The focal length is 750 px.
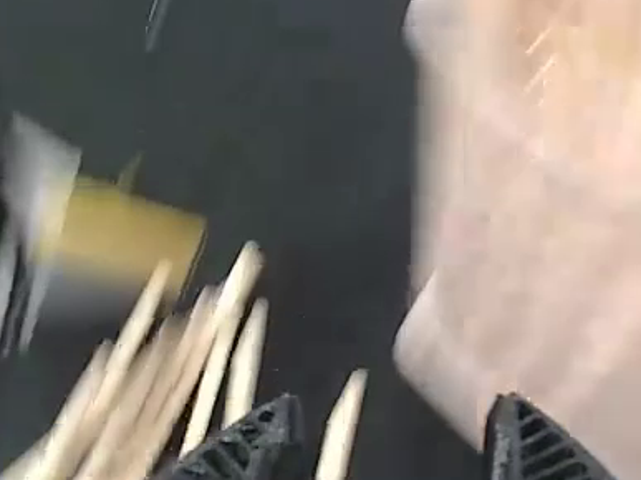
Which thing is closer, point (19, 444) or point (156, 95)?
point (19, 444)

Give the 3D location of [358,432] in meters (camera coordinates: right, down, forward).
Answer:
(0.013, 0.065, 0.251)

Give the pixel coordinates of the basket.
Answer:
(623,191)

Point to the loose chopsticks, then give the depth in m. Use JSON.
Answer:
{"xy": [201, 374], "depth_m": 0.265}

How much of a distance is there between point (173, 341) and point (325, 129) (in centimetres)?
10.6

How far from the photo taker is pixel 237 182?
0.299 m

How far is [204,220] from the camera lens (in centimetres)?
29.1

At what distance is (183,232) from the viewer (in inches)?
11.40

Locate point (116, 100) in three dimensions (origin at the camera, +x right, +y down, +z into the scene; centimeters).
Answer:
(-8.5, -5.8, 32.1)

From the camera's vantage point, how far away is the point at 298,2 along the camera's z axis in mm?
346

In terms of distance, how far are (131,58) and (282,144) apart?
0.264ft

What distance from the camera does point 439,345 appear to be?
250 millimetres

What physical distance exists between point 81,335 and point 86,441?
0.039 meters

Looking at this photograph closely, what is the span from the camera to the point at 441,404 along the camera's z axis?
0.254m

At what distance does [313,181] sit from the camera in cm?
29.8

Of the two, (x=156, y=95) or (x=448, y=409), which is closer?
(x=448, y=409)

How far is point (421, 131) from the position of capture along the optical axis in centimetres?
30.8

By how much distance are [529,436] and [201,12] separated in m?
0.279
